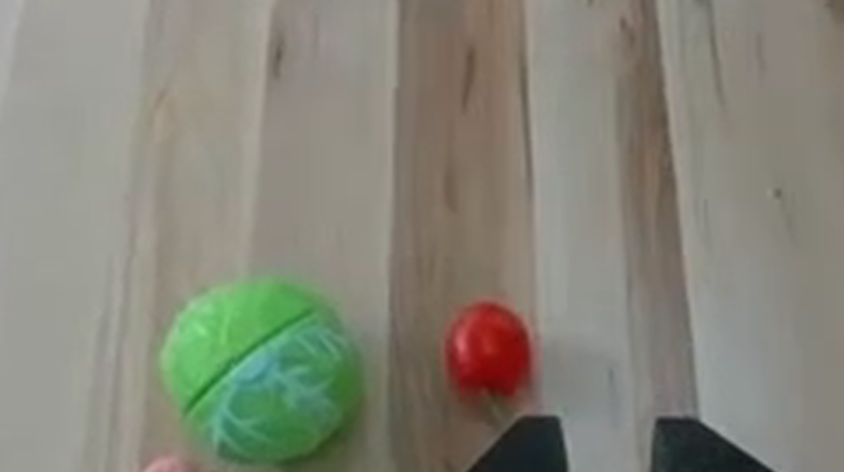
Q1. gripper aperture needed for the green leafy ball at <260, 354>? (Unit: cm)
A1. About 4.5 centimetres.

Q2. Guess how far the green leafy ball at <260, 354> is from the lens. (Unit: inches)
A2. About 11.0 inches.

